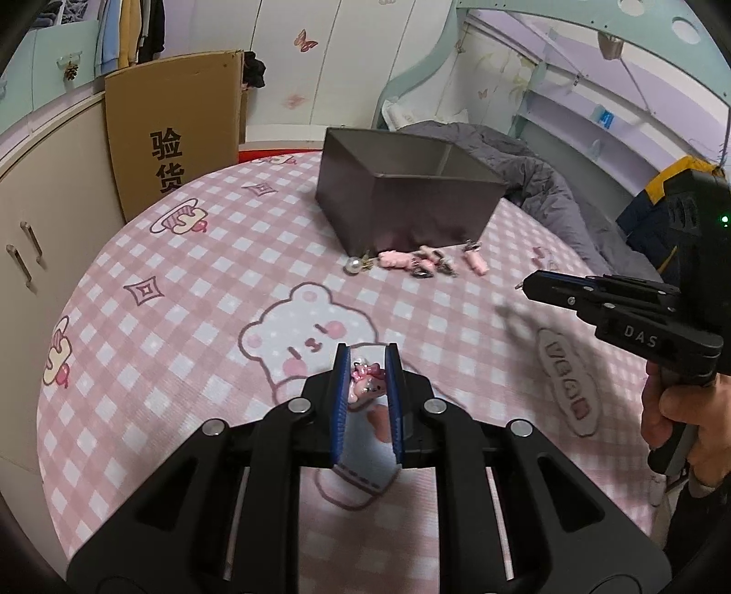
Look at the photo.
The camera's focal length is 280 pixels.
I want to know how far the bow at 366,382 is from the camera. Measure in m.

0.120

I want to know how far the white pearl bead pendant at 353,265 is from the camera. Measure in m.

0.193

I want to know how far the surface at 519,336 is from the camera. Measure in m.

0.187

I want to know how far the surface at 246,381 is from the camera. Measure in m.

0.124

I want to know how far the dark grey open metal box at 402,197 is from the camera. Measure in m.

0.177

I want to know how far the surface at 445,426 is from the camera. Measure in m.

0.064

